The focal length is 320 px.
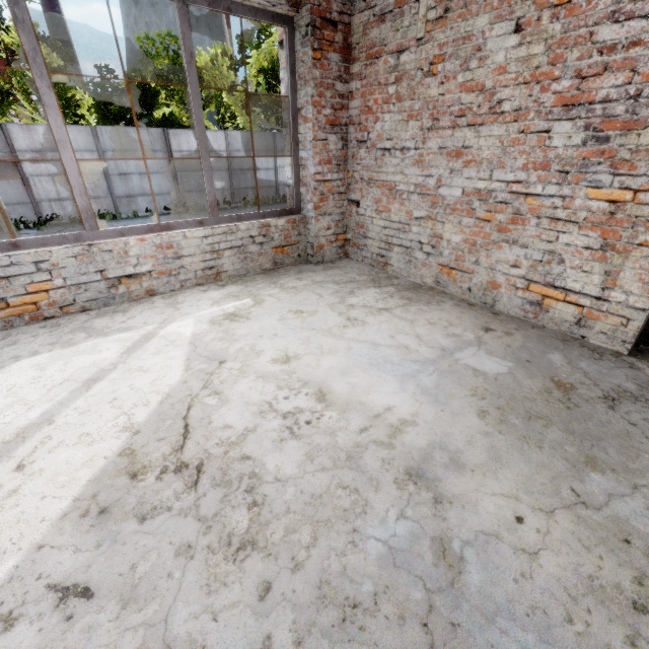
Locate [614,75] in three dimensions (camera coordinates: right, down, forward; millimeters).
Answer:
(2063, -1774, 2312)

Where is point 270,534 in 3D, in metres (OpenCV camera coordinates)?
(-0.24, 0.94, 1.45)

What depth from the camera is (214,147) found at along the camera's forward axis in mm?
16750

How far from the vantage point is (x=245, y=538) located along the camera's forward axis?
1.44m

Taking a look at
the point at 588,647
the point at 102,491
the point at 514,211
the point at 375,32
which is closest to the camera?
the point at 588,647

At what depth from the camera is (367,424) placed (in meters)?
2.04

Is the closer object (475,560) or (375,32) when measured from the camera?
(475,560)

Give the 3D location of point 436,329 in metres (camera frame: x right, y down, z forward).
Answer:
(1.08, 0.04, 3.12)

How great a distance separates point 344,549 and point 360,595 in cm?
17

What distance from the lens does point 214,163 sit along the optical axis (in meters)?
17.1

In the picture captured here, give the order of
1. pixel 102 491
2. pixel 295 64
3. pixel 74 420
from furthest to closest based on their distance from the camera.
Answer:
pixel 295 64, pixel 74 420, pixel 102 491

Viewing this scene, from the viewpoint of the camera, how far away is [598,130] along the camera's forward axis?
2.46 meters

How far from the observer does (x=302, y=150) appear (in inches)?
172

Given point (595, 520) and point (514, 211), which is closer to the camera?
point (595, 520)

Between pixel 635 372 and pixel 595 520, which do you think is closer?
pixel 595 520

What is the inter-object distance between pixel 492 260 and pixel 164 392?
3.28 meters

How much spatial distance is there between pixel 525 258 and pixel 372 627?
3.14 meters

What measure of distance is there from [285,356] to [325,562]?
1.58 metres

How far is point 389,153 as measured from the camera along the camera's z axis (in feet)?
13.1

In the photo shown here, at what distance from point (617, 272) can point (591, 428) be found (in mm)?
1415

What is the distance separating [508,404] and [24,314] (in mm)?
4352

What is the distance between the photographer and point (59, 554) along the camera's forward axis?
139cm

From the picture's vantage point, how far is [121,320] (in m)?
3.31
